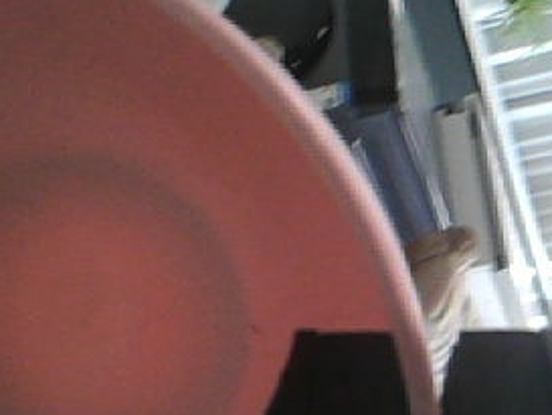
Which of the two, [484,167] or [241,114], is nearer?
[241,114]

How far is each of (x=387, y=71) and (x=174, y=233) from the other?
175.1 centimetres

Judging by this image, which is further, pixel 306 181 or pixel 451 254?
pixel 451 254

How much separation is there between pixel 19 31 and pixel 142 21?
2.3 centimetres

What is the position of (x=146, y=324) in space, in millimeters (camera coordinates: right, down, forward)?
(-22, 20, 182)

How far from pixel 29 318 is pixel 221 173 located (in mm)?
49

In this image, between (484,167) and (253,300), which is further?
(484,167)

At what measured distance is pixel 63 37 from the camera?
0.15 metres

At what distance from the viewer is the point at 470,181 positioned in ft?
7.37

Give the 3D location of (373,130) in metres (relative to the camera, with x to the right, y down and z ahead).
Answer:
(0.180, -0.143, 1.855)

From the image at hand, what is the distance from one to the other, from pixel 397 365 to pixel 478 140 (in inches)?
89.73

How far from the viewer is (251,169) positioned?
0.508ft

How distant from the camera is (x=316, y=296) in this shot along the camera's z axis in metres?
0.16

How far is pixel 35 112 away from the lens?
170 mm

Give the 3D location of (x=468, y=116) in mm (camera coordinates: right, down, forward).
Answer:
(469, -222, 2400)

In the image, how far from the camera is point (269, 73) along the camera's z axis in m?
0.12

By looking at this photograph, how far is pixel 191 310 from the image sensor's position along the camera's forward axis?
0.587 feet

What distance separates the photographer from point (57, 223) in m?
0.18

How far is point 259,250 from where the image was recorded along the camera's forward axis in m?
0.17

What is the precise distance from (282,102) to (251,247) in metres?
0.06

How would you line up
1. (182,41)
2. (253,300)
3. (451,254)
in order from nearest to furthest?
(182,41) → (253,300) → (451,254)

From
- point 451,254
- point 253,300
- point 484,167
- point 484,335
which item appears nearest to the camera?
point 484,335

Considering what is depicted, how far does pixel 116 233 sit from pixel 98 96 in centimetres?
2.8
